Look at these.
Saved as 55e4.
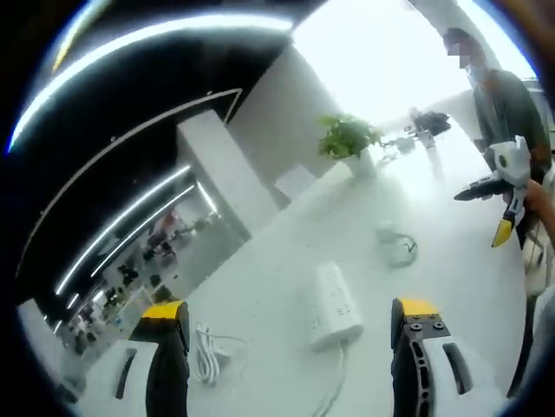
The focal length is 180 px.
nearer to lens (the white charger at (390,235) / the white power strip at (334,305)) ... the white power strip
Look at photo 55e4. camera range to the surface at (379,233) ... 15 in
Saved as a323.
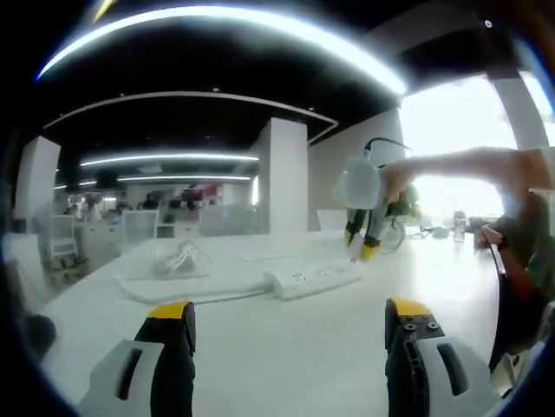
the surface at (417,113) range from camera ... 64 in
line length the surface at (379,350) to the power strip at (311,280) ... 7 in
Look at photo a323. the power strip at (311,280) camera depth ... 12 in
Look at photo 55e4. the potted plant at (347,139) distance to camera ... 30 in
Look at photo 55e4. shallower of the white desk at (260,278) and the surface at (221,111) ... the white desk at (260,278)
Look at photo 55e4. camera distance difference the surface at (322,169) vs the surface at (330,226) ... 83 in
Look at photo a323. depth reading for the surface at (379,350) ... 5 in
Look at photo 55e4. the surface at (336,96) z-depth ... 72 in
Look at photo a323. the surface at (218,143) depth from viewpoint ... 144 in
